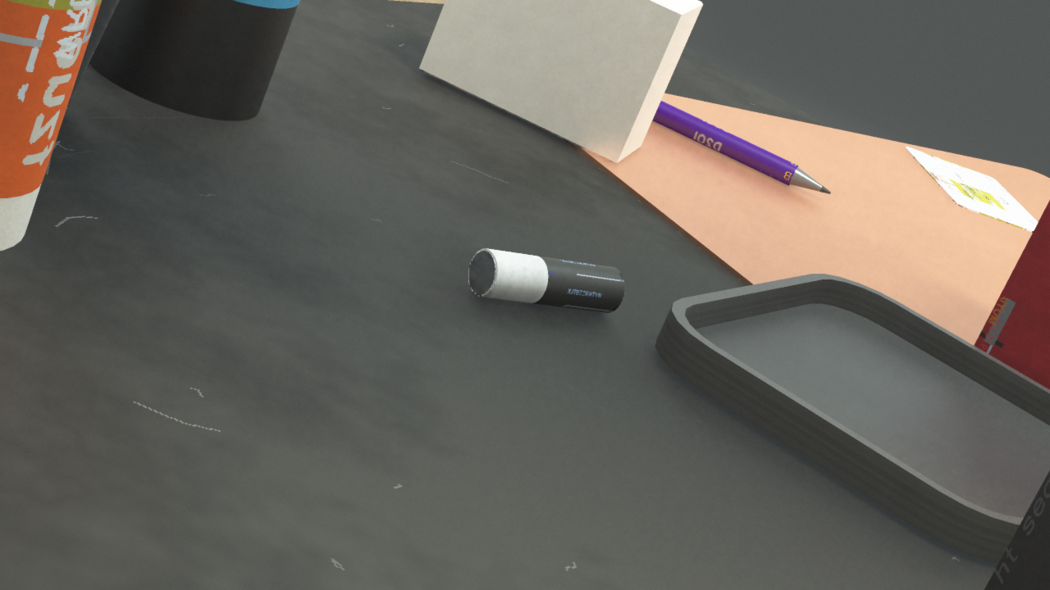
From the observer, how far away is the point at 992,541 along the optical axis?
0.534 meters

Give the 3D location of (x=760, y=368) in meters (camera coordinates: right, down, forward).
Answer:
(0.072, 0.023, 0.599)

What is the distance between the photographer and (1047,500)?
33.1 centimetres

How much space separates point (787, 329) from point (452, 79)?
19.6 centimetres

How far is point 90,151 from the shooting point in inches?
22.02

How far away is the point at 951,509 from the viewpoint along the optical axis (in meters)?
0.532

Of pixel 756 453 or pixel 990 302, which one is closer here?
pixel 756 453

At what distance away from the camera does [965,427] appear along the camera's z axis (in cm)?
62.4

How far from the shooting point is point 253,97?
0.636 meters

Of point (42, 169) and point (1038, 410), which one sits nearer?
point (42, 169)

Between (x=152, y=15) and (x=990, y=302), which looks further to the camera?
(x=990, y=302)

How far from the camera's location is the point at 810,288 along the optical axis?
67.3cm

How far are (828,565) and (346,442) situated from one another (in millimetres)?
131

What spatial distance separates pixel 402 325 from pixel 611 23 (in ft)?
0.827

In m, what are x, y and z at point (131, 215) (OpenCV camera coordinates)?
(-0.106, -0.022, 0.528)

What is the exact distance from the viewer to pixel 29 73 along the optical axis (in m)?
0.452

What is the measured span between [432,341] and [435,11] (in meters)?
0.384

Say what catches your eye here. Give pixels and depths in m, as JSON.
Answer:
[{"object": "tray", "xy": [876, 396], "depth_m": 0.617}, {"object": "card", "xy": [975, 191], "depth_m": 0.975}]
